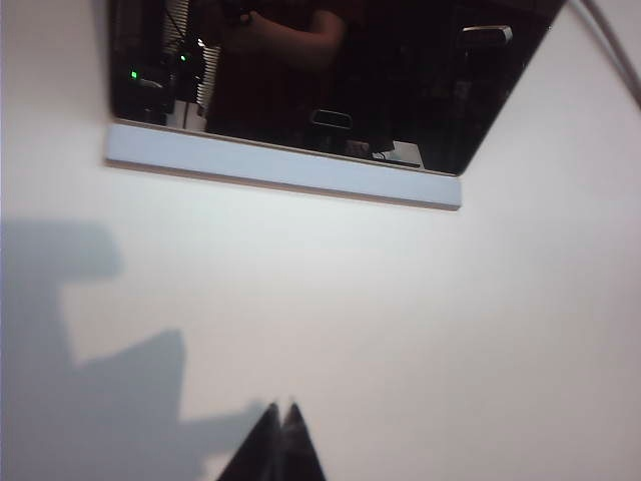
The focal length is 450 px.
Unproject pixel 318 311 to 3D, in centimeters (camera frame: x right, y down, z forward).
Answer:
(-0.5, 3.8, 24.9)

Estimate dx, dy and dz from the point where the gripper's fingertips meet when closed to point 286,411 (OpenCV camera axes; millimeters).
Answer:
(-2, 2, 15)

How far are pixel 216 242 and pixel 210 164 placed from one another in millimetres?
41

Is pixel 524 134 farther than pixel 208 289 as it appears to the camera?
Yes

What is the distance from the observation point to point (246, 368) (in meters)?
0.23

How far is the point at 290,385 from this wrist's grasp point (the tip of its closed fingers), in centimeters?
2.1

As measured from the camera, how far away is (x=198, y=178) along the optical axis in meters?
0.24

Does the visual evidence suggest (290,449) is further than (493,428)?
No

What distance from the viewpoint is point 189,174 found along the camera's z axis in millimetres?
240

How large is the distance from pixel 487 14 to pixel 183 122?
0.16 meters

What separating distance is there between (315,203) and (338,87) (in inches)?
2.54

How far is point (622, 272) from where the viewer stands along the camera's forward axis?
0.33 meters

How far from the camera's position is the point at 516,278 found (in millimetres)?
295

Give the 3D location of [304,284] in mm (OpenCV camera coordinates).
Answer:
(-12, 23, 249)

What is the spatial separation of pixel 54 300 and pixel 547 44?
0.37 m

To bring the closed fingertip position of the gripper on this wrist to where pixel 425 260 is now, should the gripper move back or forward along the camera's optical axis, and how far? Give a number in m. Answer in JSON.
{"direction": "forward", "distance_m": 0.058}

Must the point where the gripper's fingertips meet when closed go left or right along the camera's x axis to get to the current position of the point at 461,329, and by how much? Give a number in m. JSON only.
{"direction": "right", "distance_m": 0.100}

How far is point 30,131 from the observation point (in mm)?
219

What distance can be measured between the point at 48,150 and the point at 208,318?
0.368ft

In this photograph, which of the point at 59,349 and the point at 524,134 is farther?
the point at 524,134

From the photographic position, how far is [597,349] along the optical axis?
0.997ft

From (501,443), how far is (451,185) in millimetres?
157

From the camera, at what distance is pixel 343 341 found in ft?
0.82

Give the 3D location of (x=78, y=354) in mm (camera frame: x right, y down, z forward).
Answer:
(-115, 51, 210)

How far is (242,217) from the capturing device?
0.24 metres
